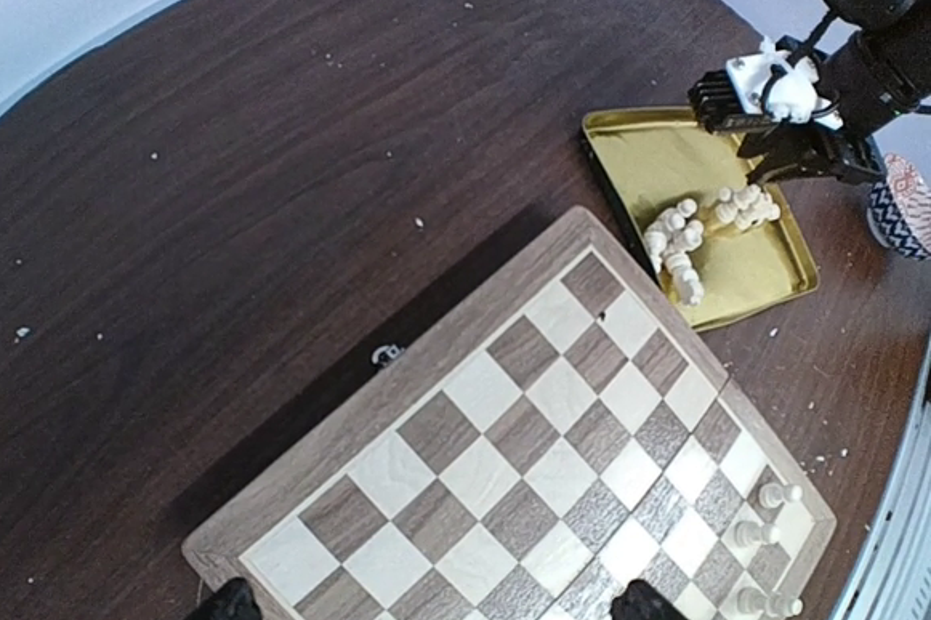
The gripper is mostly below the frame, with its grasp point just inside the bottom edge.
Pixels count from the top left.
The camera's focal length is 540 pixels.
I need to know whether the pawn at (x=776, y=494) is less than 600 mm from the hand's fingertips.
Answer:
Yes
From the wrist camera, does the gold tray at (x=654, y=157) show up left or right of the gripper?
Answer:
The gold tray at (x=654, y=157)? right.
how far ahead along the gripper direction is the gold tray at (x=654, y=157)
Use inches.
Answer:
About 13.3 in, forward only.
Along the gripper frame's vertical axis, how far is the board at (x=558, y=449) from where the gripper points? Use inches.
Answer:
It's 3.0 in down.
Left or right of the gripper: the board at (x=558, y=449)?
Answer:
Right, no doubt.
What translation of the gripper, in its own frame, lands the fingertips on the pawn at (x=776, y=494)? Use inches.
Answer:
It's 8.2 in right, 4.6 in down and 5.9 in forward.
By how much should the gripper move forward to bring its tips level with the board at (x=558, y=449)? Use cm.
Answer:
The board at (x=558, y=449) is 15.5 cm ahead.
